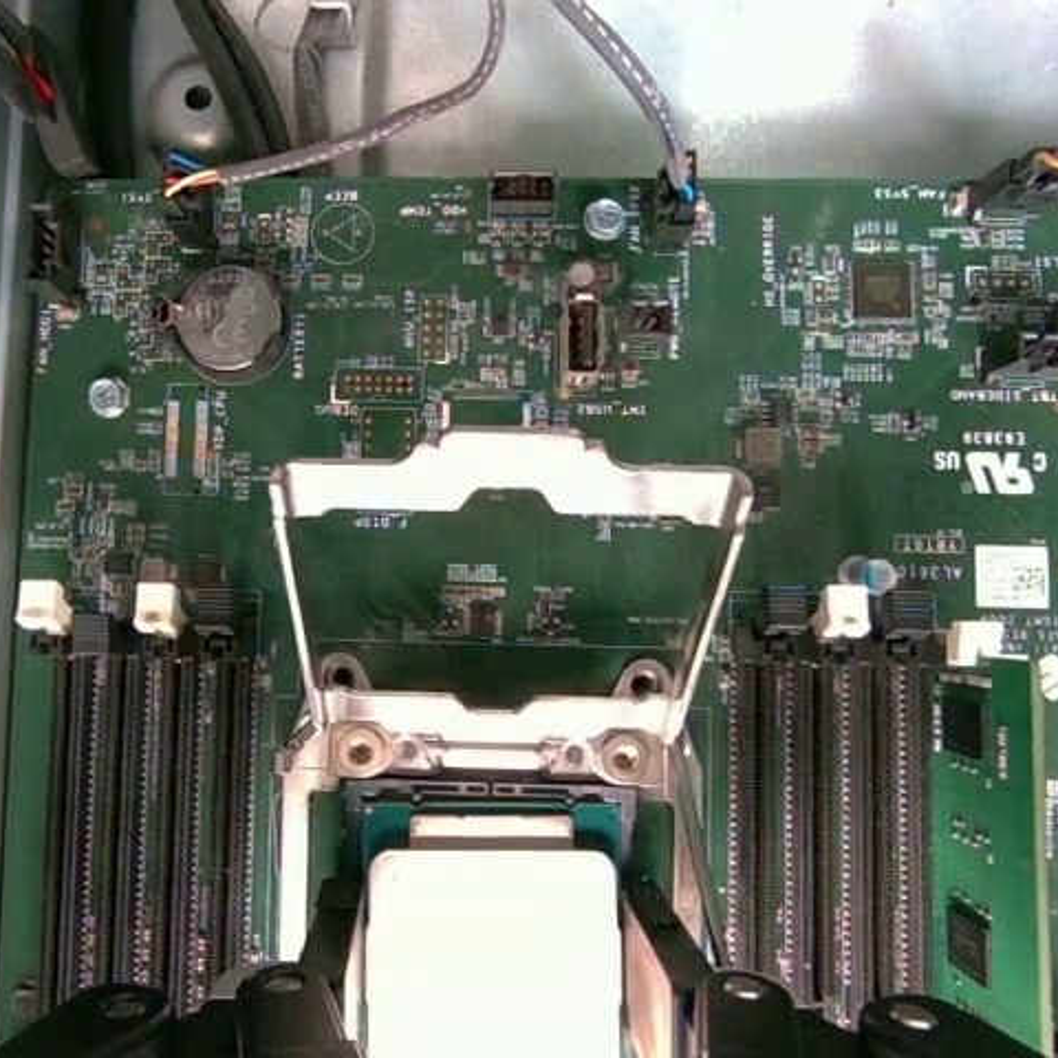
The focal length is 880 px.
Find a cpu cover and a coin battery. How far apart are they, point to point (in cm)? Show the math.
Cpu cover: at (508, 468), depth ≈ 10.7 cm
Coin battery: at (223, 322), depth ≈ 16.3 cm
Difference across the image ≈ 5.8 cm
Depth difference = 16.3 - 10.7 = 5.6 cm
Total distance = √(difference across the image² + depth difference²) = √(5.8² + 5.6²) = 8.1 cm
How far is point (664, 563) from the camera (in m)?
0.161
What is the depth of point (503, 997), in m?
0.142
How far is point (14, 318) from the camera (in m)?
0.166
